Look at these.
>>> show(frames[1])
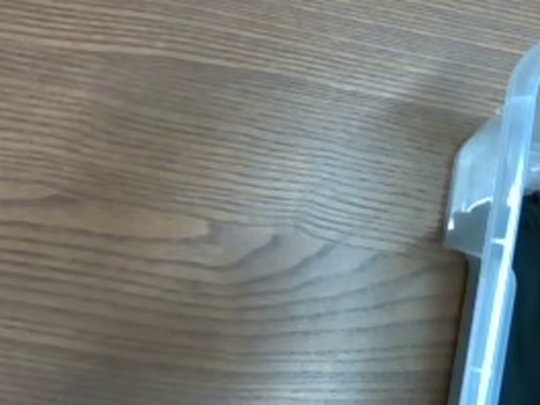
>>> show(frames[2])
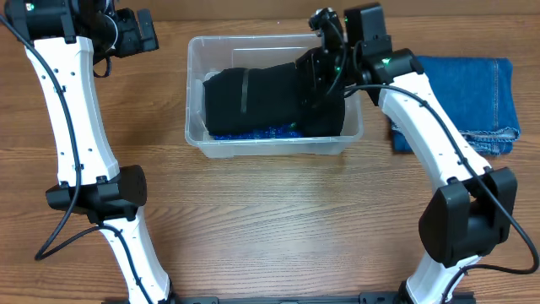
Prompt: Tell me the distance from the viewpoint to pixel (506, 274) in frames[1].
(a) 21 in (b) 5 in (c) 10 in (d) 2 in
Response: (c)

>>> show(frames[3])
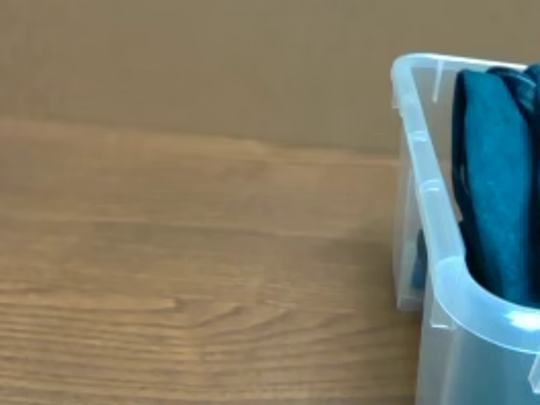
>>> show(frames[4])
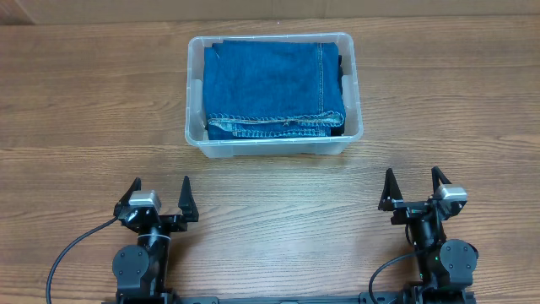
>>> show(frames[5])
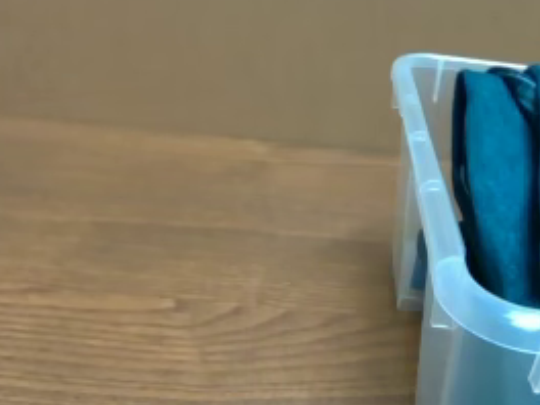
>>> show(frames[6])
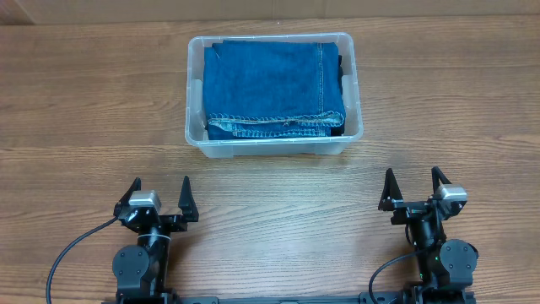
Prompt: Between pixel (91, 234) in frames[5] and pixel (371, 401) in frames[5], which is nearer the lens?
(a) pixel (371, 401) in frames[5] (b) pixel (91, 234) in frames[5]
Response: (a)

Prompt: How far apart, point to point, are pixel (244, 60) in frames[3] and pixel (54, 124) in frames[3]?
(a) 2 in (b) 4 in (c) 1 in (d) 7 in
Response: (d)

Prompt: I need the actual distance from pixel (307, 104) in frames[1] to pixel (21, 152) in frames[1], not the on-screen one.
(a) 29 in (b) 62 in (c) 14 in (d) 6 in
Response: (d)

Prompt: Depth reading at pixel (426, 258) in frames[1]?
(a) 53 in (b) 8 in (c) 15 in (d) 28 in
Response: (c)

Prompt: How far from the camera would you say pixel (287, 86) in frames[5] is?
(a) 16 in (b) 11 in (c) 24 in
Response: (c)

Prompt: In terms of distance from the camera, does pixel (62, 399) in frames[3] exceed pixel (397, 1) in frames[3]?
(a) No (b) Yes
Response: (a)

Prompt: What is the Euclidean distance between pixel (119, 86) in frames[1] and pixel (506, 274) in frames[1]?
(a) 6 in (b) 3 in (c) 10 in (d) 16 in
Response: (c)

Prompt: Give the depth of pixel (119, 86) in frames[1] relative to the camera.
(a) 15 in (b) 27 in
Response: (a)

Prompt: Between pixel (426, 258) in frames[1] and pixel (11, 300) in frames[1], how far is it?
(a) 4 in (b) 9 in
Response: (b)

